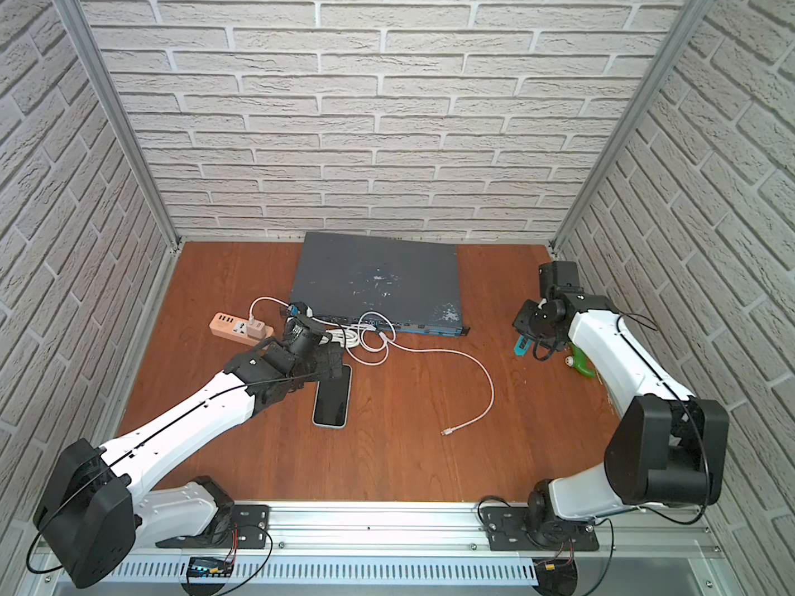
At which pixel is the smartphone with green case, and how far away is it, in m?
(332, 405), 1.085 m
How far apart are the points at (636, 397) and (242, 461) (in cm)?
70.4
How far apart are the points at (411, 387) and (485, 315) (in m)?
0.296
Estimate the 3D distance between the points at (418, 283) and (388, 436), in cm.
40.4
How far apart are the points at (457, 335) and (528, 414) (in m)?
0.236
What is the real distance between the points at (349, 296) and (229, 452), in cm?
45.7
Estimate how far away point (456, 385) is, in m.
0.942
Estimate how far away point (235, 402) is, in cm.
53.8
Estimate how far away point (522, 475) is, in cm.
82.3
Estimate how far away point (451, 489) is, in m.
0.806
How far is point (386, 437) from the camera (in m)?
0.867
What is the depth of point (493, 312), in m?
1.072
